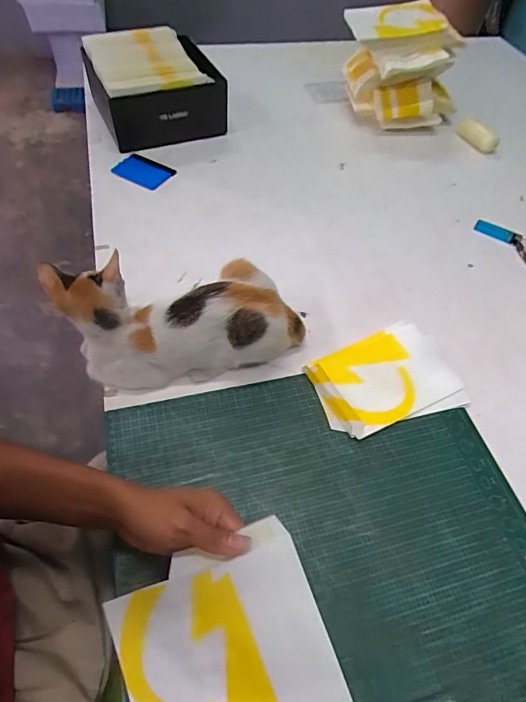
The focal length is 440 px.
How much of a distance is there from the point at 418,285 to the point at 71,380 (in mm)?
1087

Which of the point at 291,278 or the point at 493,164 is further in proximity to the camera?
the point at 493,164

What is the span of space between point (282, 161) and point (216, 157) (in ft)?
0.441

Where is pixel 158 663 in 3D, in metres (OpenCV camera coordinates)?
(-0.090, 0.267, 0.376)

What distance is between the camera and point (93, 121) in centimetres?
112.1

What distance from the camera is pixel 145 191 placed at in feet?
2.761

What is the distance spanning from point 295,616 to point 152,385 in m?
0.311

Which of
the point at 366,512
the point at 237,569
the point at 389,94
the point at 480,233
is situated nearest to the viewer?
the point at 237,569

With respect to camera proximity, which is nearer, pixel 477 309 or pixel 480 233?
pixel 477 309

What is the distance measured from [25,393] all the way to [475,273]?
49.59 inches

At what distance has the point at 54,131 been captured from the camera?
95.30 inches

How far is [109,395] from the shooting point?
560mm

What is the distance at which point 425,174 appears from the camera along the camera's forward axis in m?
0.881

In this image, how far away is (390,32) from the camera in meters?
0.804

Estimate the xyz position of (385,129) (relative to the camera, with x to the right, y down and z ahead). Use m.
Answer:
(0.256, -0.463, 0.919)

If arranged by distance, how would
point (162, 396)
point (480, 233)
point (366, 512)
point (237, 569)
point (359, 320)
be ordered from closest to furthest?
point (237, 569), point (366, 512), point (162, 396), point (359, 320), point (480, 233)

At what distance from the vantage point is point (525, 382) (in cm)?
60.8

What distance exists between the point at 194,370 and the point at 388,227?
468mm

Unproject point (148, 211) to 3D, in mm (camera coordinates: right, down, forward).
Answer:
(-219, -267, 842)

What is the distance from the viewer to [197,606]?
0.369 m

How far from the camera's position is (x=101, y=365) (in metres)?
0.535

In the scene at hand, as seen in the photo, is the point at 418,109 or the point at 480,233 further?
the point at 418,109

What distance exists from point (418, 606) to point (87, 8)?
249.3 centimetres
